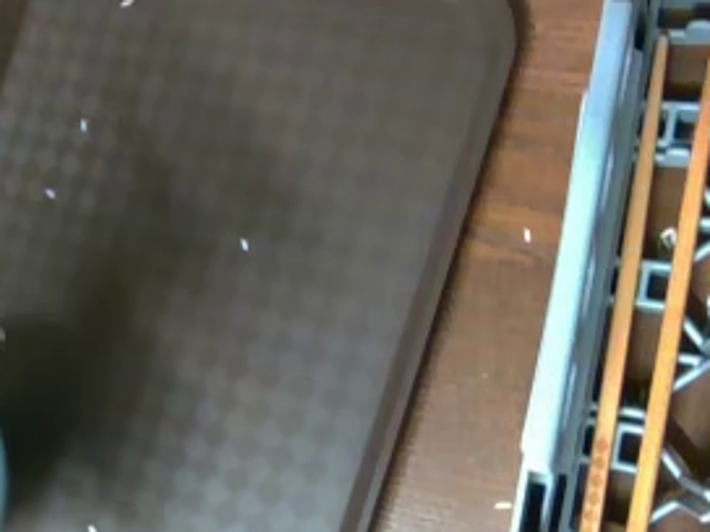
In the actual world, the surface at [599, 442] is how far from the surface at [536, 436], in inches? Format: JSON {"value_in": 3.1}
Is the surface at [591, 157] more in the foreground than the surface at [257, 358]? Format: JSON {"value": true}
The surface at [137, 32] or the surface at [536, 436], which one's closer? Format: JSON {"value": "surface at [536, 436]"}
